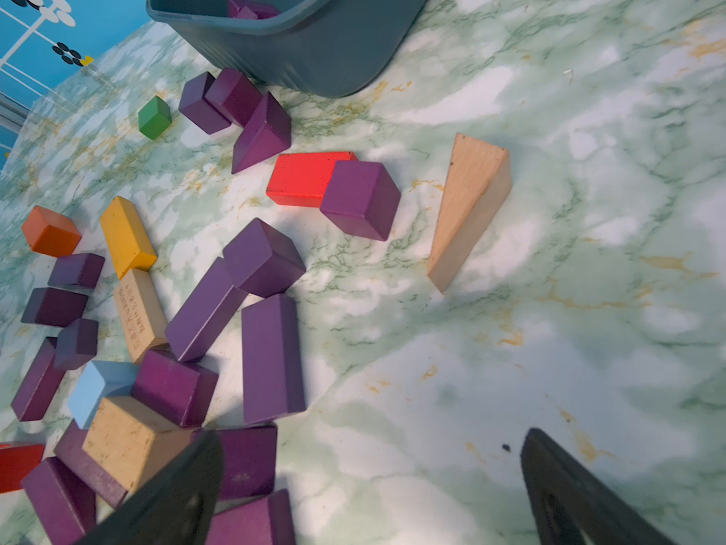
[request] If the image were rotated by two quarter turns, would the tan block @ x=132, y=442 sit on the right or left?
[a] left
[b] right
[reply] b
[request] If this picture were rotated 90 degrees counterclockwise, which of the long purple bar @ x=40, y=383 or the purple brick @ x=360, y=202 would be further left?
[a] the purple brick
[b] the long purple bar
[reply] a
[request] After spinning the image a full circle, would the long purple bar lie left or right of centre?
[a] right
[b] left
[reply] b
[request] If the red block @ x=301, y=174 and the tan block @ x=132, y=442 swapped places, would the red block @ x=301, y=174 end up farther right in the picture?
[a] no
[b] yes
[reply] a
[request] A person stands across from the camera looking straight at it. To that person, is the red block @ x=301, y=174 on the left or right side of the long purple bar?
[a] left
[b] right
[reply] a
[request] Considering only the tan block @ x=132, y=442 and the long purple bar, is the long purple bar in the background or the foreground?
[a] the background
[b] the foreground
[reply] a
